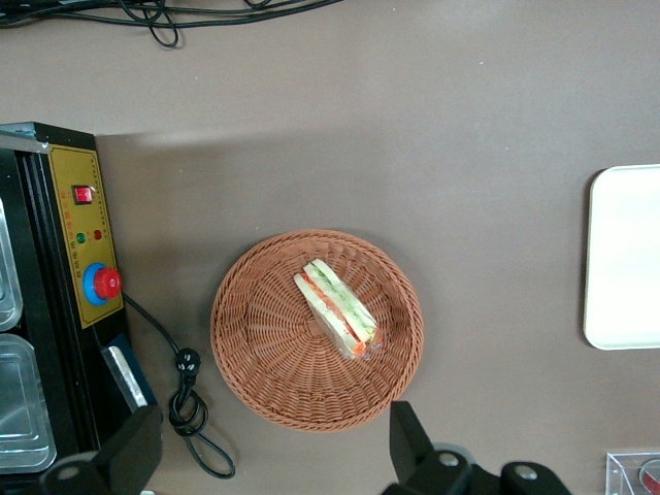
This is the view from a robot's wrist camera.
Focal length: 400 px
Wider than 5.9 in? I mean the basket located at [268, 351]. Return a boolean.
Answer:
true
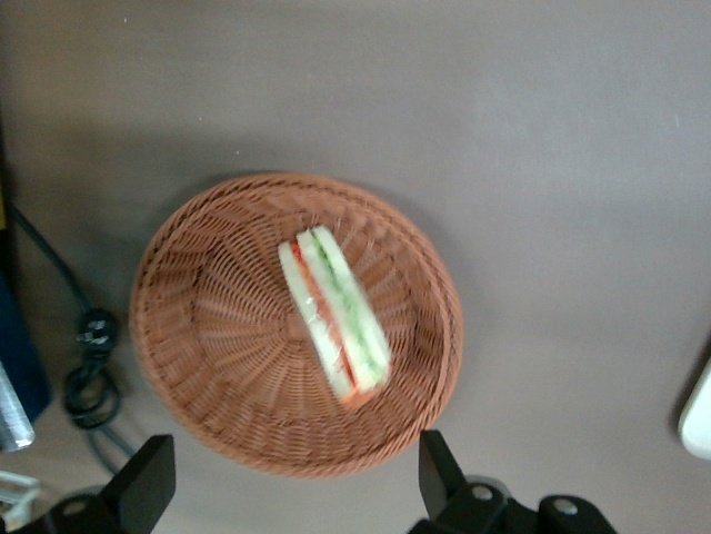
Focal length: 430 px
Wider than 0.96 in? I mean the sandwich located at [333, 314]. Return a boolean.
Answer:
true
